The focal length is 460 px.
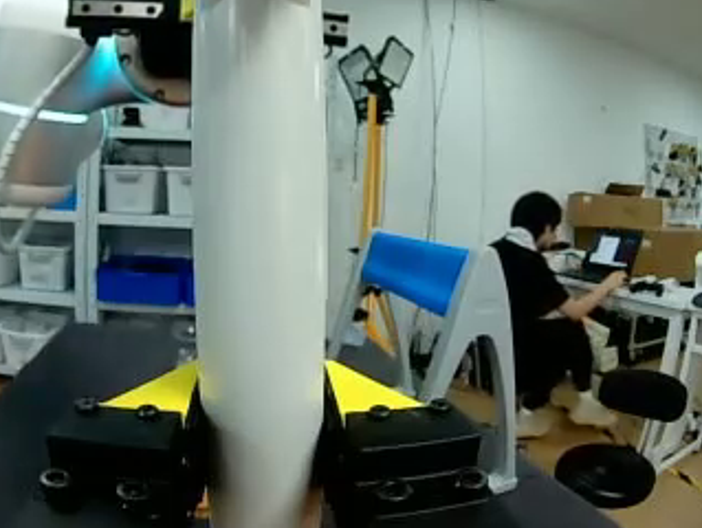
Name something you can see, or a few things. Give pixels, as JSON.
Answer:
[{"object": "white pipette", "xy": [258, 190]}]

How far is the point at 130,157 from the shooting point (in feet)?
7.45

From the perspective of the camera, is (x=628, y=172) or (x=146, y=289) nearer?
(x=146, y=289)

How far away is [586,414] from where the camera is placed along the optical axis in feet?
6.50

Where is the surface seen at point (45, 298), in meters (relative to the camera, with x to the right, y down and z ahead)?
(-1.468, 0.214, 1.911)

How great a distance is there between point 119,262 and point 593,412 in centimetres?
258.4

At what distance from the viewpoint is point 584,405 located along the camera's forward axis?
1976 mm

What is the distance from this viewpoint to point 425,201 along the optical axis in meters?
2.99

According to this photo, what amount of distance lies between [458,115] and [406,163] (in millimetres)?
544

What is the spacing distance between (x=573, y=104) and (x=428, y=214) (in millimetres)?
1668

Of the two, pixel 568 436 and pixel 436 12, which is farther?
pixel 436 12

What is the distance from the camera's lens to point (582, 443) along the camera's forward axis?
196.1 centimetres

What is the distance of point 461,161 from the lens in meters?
3.05

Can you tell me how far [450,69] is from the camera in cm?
295.5

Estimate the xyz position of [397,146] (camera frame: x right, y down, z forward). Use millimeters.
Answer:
(305, -737, 2884)

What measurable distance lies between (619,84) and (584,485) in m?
3.71

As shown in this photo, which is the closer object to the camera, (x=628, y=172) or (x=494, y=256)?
(x=494, y=256)

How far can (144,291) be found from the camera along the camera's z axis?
6.513 ft
